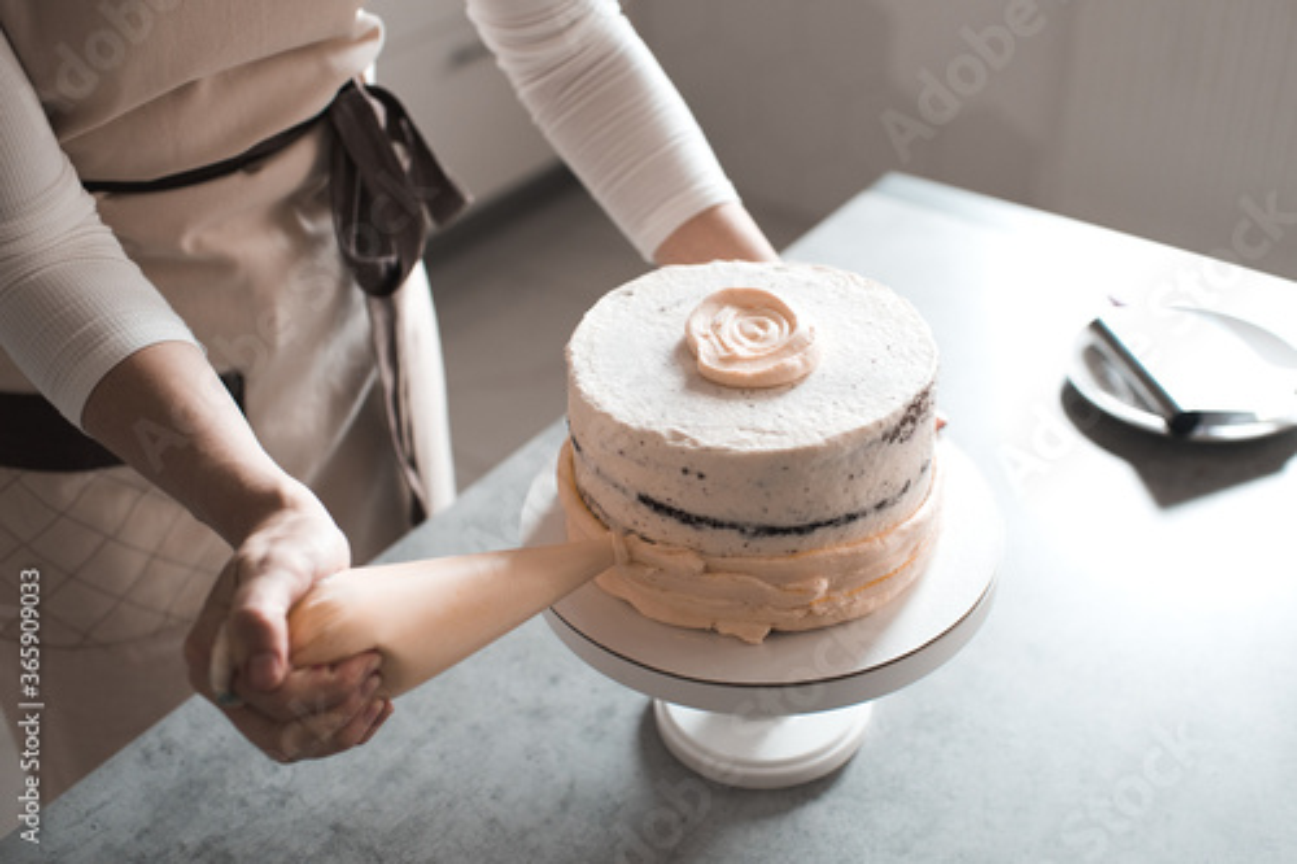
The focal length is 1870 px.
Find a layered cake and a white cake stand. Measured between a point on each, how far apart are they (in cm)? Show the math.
Layered cake: at (753, 444), depth ≈ 107.7 cm
White cake stand: at (787, 670), depth ≈ 110.1 cm
Difference in the image plane ≈ 13.5 cm
Depth difference = 110.1 - 107.7 = 2.4 cm
Straight-line distance = √(difference in the image plane² + depth difference²) = √(13.5² + 2.4²) = 13.7 cm
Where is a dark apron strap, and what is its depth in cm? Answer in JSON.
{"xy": [387, 237], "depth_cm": 142.1}
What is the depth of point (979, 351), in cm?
157.0
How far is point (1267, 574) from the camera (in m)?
1.329
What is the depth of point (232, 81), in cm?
130.5
